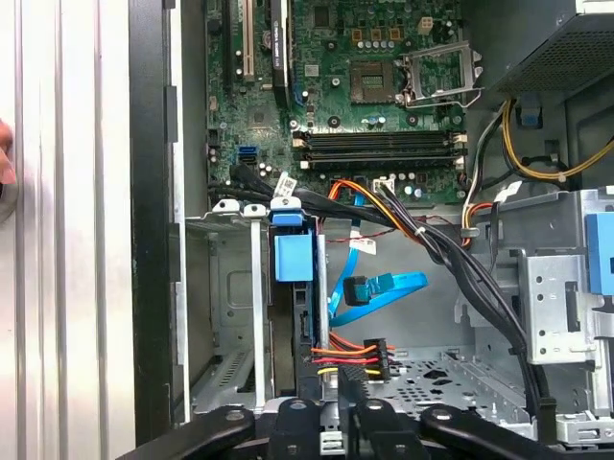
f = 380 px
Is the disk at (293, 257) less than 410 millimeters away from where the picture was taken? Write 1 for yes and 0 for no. 1
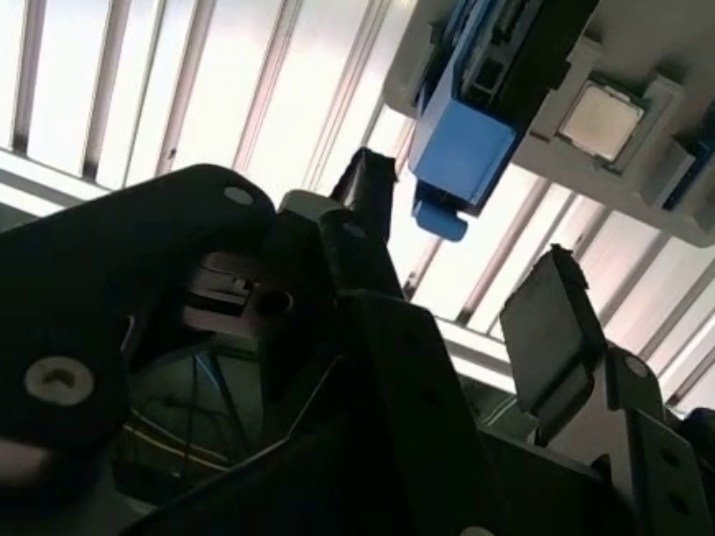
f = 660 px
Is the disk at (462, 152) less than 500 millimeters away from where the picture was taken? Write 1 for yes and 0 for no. 1
